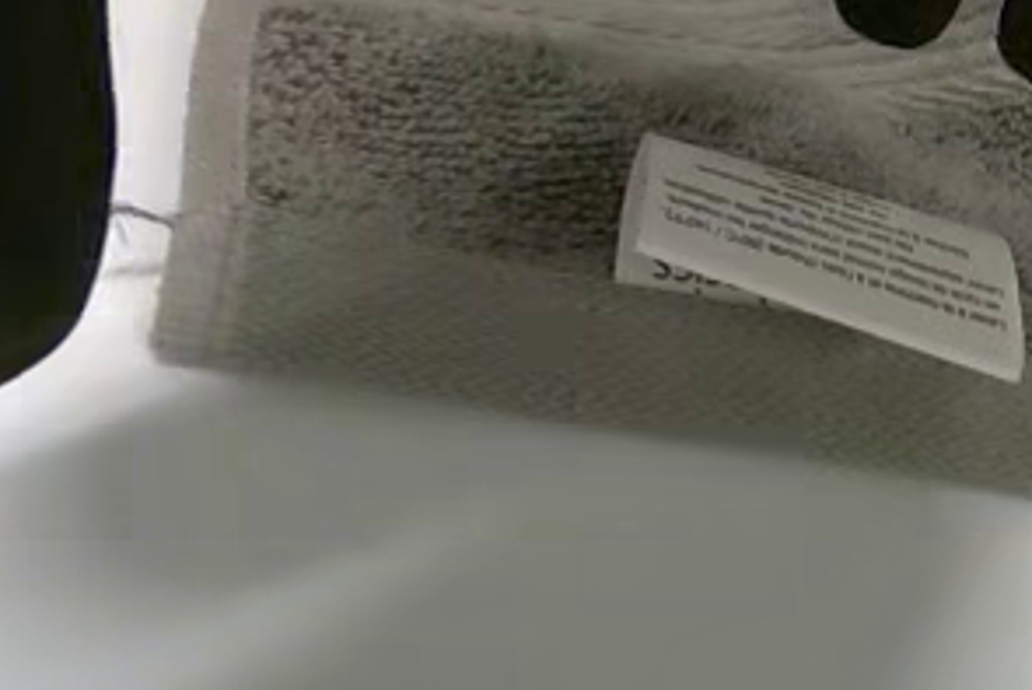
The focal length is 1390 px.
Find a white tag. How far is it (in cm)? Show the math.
Position in the image: (715, 225)
Edges: (623, 204), (1019, 306)
Size in the image = sqrt((1019 - 623)**2 + (306 - 204)**2) = 409 px
True size ~ 4.7 cm
Depth = focal length * true size / size in the image = 1390 * 4.7 / 409 = 16.0 cm
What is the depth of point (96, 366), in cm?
15.9
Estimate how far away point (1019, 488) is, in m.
0.178
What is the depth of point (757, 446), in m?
0.171
